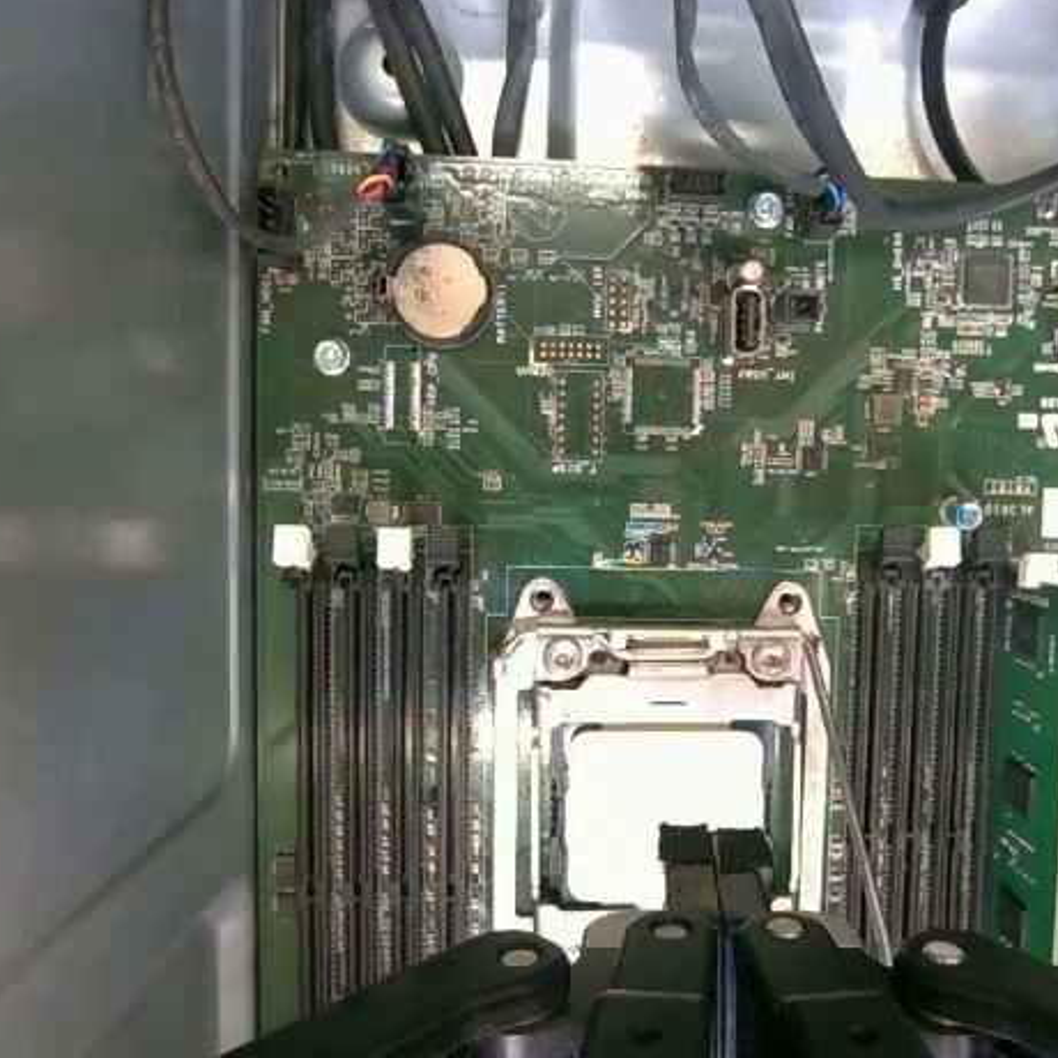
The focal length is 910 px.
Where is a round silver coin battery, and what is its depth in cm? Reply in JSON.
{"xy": [438, 295], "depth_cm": 19.5}
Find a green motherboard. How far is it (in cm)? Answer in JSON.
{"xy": [617, 417], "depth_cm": 20.6}
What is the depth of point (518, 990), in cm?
10.1
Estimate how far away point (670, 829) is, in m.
0.15
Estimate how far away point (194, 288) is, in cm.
17.5
